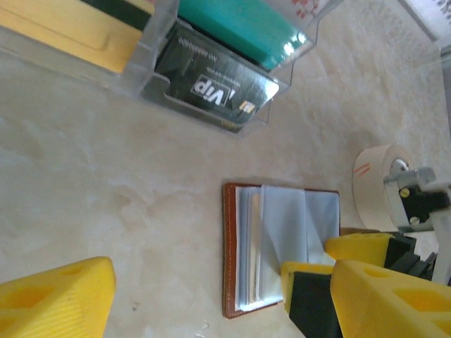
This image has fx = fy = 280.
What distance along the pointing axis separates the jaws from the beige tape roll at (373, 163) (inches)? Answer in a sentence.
For the fingertips to be even with the beige tape roll at (373, 163), the arm must advance 9.3 inches.

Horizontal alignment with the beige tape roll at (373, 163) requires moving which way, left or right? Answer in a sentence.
Horizontally, the beige tape roll at (373, 163) is offset from the gripper to the right.

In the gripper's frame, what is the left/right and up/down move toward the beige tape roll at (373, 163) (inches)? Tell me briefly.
You'd move 7.2 inches right and 2.6 inches down.

